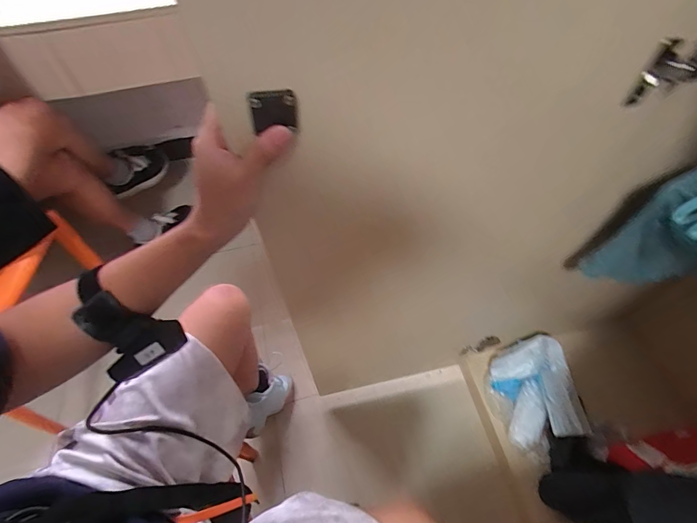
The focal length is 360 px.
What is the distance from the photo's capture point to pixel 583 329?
999 mm

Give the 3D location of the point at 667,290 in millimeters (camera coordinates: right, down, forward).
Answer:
(779, 70, 887)

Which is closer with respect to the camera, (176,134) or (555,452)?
(555,452)

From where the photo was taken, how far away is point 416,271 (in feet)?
2.430

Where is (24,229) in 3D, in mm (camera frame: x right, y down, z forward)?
(-740, -73, 830)

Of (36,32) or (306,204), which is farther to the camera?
(36,32)

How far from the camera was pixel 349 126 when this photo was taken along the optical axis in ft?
1.443

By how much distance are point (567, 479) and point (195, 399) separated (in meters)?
0.723

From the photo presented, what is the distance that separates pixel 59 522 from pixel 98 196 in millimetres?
891

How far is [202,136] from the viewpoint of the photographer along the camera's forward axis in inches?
11.75

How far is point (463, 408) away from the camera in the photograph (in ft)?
3.276

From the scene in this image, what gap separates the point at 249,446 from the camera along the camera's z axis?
3.081 ft

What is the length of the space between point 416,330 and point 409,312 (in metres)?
0.077

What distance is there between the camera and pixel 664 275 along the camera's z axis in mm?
629

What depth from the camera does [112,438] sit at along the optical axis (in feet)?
1.524

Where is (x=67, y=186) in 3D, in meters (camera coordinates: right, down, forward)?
(-0.717, -0.190, 0.925)

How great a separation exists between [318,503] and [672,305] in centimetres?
93.0

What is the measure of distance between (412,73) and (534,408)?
0.850 m

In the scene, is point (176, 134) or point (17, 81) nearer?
point (17, 81)

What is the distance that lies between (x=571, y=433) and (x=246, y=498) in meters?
0.726

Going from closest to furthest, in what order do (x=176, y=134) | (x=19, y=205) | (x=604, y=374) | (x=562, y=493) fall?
(x=562, y=493), (x=19, y=205), (x=604, y=374), (x=176, y=134)

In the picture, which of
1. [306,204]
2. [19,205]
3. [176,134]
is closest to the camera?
[306,204]

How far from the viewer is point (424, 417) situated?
3.336ft
